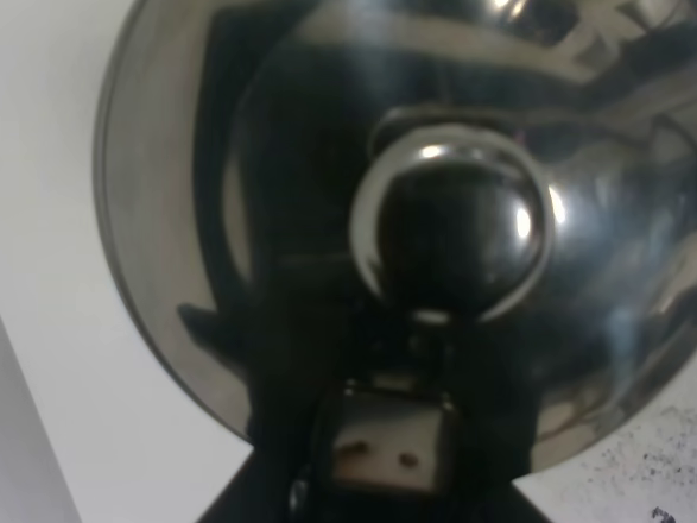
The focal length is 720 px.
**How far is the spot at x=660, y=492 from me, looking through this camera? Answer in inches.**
8.4 inches

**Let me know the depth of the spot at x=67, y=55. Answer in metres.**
0.251 metres

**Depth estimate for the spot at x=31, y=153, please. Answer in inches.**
11.1 inches

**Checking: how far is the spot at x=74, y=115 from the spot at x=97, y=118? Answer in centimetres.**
1.5 centimetres

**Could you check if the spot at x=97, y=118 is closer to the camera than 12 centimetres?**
no

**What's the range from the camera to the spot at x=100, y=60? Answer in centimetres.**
24.4 centimetres

